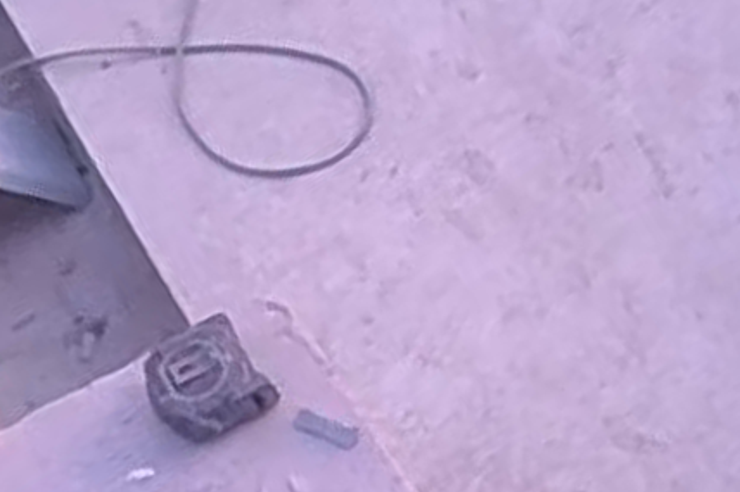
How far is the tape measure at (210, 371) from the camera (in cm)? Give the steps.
Endpoints: (171, 336), (236, 430)
Real size ≈ 8.7 cm
Apparent size = √((236 − 171)² + (430 − 336)²) = 114 px
Focal length ≈ 1300 px
Distance = focal length × real size ÷ apparent size = 1300 × 8.7 ÷ 114 = 99.2 cm
